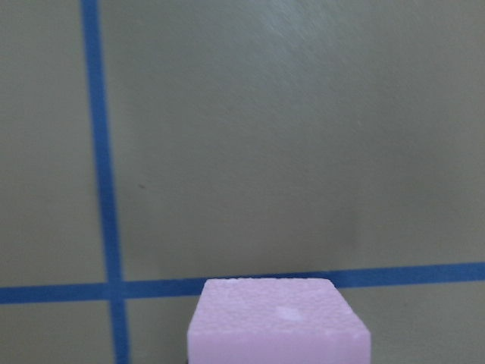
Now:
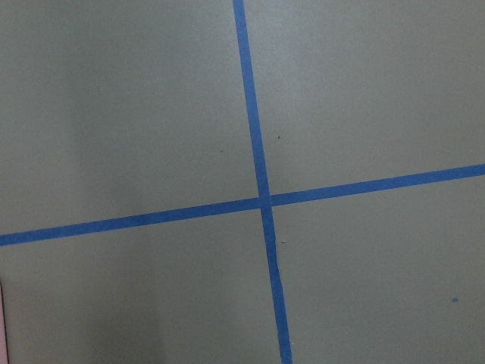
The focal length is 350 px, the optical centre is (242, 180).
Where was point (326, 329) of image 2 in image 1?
out of view
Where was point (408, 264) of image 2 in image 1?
out of view
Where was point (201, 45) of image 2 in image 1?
out of view
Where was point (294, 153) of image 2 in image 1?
[139, 211]
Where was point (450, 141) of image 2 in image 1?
[420, 212]
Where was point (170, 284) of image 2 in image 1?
out of view
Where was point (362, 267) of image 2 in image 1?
out of view
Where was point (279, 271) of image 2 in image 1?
out of view
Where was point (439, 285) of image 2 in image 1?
out of view
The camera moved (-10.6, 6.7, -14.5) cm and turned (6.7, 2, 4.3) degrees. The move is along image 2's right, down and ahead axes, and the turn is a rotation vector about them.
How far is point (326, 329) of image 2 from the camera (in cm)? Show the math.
Match in image 1: out of view, so can't triangulate
Depth: about 30.9 cm
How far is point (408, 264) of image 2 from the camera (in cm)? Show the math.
Match in image 1: out of view, so can't triangulate
Depth: about 31.4 cm
